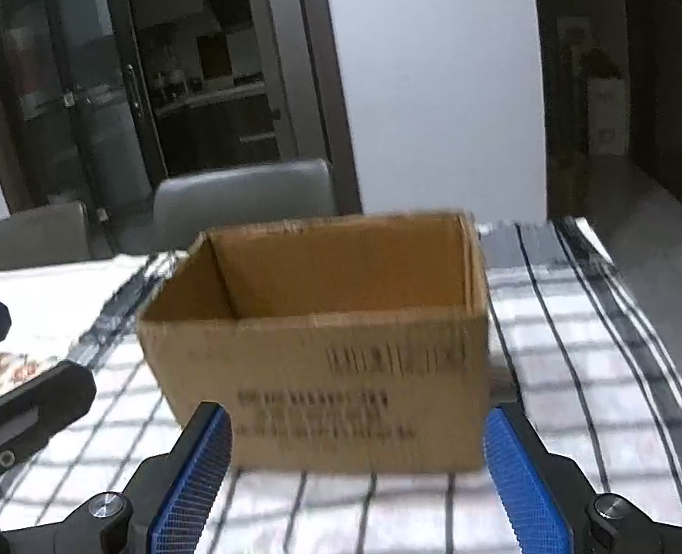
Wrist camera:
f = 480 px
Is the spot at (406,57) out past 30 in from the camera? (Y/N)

Y

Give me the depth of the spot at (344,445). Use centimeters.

It's 32.7 cm away.

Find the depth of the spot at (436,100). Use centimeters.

Estimated at 132.7 cm.

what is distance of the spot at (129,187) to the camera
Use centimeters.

178.1 cm from the camera.

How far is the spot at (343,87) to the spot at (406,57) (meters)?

~0.207 m

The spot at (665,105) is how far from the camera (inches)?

About 91.3 in from the camera.

